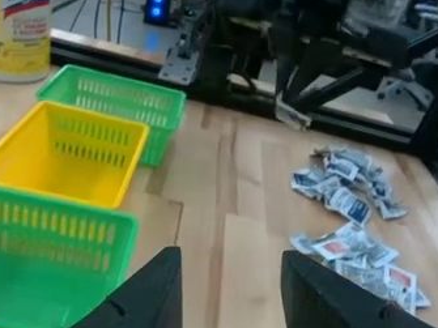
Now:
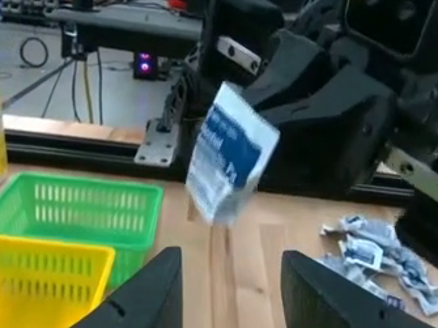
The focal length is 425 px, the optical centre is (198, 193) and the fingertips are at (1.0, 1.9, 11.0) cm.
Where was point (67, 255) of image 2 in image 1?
[110, 127]
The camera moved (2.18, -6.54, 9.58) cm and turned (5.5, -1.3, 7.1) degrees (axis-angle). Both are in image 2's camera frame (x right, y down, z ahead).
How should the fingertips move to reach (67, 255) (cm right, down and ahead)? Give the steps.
In image 1: (110, 127)
Lens distortion: small
With the camera's turn undone = (110, 127) rotated by (-5.5, 1.3, -7.1) degrees = (116, 179)
Parallax in y = 179 - 255 = -76 px
Pixels from centre = 179 - 193 = -14 px
Depth = (focal length · move down - pixels from centre · move ahead) / parallax = (425 · (-6.54) - (-14) · 9.58) / (-76) = (-2779.5 - (-134.12)) / (-76) = -2645.38 / (-76) = 34.8 cm
Right of the camera = (x - centre x) · depth / focal length = (67 - 198) · 34.8 / 425 = -10.7 cm
Down from the camera = (y - centre y) · depth / focal length = (255 - 193) · 34.8 / 425 = 5.1 cm
Offset = (right, down, depth) - fingertips = (-10.7, 5.1, 34.8) - (1.0, 1.9, 11.0) = (-11.7, 3.2, 23.8) cm
Between the fingers? no
